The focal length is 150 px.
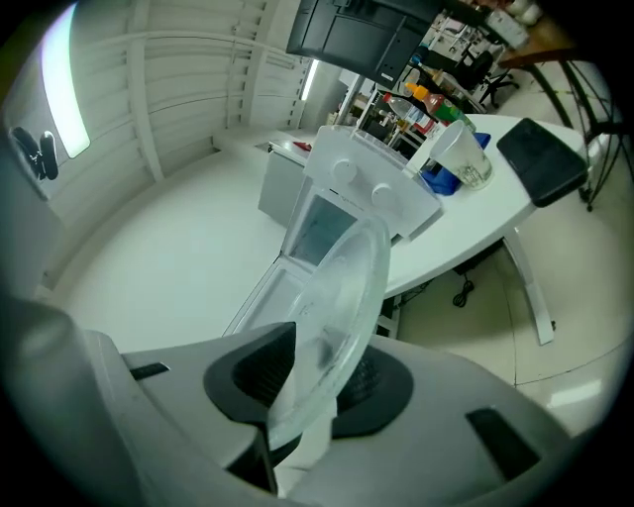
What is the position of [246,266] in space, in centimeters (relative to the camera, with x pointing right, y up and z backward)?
(-48.8, -10.9, -100.5)

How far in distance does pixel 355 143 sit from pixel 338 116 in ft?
10.303

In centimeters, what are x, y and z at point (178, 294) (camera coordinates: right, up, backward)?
(-87.9, -27.8, -75.0)

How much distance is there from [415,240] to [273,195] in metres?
1.014

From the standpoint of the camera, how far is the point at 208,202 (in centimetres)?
117.5

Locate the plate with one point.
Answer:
[342,288]

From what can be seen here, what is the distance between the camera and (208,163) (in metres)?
1.455

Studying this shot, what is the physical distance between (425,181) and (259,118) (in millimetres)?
2836

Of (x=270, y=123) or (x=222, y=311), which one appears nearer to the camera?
(x=222, y=311)

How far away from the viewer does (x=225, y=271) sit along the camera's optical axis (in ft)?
3.079

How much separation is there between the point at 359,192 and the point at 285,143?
95.5 centimetres

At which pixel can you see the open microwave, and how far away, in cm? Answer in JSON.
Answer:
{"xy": [346, 193], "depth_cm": 26.8}

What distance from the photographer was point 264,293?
44.4 centimetres

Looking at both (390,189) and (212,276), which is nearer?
(390,189)

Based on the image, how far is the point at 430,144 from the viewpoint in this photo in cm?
35.9

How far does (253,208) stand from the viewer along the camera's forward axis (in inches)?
51.14

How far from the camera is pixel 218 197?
1.238 metres

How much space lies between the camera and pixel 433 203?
0.209 metres

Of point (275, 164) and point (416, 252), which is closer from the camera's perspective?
point (416, 252)
